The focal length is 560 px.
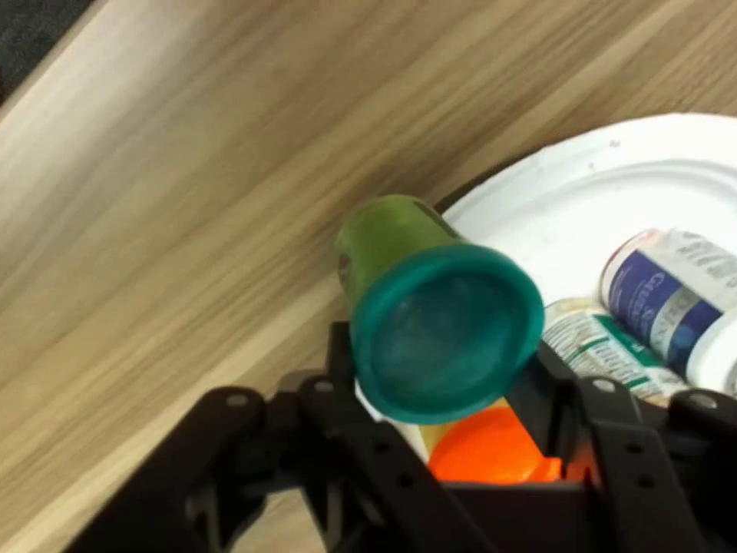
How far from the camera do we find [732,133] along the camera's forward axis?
0.667 ft

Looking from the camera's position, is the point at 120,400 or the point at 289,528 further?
the point at 289,528

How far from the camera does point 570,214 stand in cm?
22.8

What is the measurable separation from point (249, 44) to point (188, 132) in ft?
0.116

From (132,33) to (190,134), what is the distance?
1.36 inches

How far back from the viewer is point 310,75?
187 millimetres

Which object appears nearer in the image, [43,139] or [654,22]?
[43,139]

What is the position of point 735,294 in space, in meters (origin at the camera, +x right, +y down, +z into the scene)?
(0.120, 0.006, 0.194)

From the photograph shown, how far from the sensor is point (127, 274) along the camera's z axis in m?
0.206

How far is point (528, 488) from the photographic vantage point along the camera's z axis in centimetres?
9.8

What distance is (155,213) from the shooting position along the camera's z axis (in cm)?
19.7

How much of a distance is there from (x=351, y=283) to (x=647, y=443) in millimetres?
80

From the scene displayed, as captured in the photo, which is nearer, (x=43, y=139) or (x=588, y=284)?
(x=43, y=139)

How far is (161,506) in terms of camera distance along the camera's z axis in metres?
0.086

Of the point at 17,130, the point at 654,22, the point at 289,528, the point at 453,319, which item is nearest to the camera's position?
the point at 453,319

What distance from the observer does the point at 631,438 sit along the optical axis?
10.2cm

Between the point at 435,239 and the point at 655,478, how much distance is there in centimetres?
7.3

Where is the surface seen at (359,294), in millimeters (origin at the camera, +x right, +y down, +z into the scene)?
(-2, 5, 144)

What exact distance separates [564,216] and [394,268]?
4.64 inches

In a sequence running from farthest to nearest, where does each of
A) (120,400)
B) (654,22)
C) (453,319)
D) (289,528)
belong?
1. (289,528)
2. (120,400)
3. (654,22)
4. (453,319)

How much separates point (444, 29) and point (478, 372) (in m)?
0.113

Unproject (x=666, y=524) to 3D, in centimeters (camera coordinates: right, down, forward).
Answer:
(4.0, 3.4, 8.0)

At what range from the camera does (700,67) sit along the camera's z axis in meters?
0.213
